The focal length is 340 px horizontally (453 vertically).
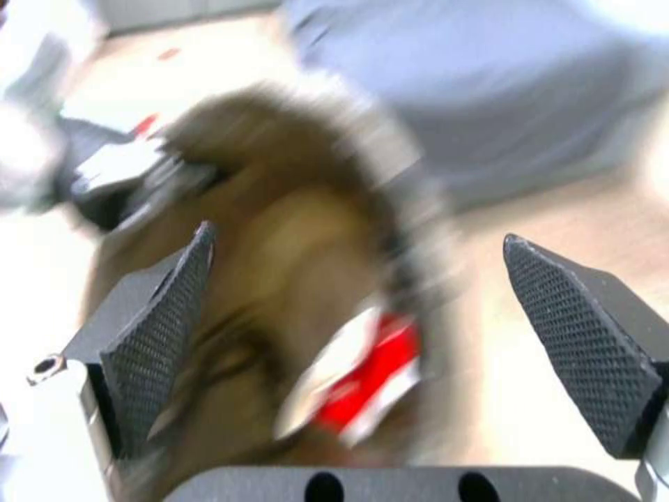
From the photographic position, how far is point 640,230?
756 millimetres

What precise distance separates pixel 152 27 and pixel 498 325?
1883 mm

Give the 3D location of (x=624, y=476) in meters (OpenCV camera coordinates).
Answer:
(0.420, 0.243, 0.497)

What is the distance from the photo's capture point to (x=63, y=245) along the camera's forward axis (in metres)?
0.886

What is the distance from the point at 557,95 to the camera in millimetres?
650

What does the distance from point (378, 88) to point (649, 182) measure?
0.749 m

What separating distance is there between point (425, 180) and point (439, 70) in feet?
0.502

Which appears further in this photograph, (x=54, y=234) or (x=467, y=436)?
(x=54, y=234)

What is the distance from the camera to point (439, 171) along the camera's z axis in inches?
26.54

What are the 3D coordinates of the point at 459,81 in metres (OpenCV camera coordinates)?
(0.219, -0.229, 0.602)

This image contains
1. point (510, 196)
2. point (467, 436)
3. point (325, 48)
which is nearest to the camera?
point (467, 436)

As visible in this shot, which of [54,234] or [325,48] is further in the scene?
[54,234]

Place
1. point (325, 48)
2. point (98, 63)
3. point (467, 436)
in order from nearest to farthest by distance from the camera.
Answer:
point (467, 436) → point (325, 48) → point (98, 63)

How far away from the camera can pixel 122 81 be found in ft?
4.751

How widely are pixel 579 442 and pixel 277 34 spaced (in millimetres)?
1608

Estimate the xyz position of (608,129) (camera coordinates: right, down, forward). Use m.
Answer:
(0.600, -0.207, 0.745)

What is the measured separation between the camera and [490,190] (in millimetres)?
749

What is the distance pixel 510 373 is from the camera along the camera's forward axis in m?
0.596

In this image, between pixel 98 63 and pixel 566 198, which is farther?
pixel 98 63

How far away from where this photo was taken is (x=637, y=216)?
2.554 feet

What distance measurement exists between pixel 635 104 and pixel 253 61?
1.287 metres

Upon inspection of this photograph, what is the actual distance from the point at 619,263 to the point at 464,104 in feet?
1.427

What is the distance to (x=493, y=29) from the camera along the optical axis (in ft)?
2.282
